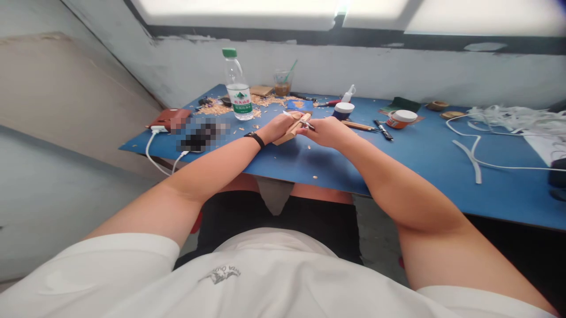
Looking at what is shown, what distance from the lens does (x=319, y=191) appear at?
408 mm

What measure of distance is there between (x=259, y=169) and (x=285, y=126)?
0.15 meters

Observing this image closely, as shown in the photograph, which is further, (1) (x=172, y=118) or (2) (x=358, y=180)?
(1) (x=172, y=118)

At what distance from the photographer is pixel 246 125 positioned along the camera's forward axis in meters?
0.47

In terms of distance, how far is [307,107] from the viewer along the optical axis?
528 millimetres

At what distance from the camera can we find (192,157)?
0.38 meters

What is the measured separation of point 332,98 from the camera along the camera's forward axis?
0.63 metres

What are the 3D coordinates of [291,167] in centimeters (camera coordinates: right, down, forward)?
(2.8, 2.4, 34.5)

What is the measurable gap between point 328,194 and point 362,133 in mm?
289

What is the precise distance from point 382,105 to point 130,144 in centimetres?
92.9

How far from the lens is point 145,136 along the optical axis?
16.49 inches

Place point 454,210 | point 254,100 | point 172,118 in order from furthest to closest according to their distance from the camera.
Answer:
point 254,100 → point 172,118 → point 454,210

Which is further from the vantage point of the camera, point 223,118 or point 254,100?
point 254,100

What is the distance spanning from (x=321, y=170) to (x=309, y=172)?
0.105 feet

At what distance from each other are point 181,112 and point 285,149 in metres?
0.42

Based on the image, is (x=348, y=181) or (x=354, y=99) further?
(x=354, y=99)

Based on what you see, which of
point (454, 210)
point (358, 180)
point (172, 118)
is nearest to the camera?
point (454, 210)

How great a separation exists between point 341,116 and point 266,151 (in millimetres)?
326

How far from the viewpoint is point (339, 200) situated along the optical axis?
400 mm

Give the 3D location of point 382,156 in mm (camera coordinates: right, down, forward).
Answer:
(190, -12, 257)

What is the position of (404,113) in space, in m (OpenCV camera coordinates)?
(0.405, -0.205, 0.448)

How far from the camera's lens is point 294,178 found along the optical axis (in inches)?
12.83

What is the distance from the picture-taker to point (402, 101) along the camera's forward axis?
1.774ft
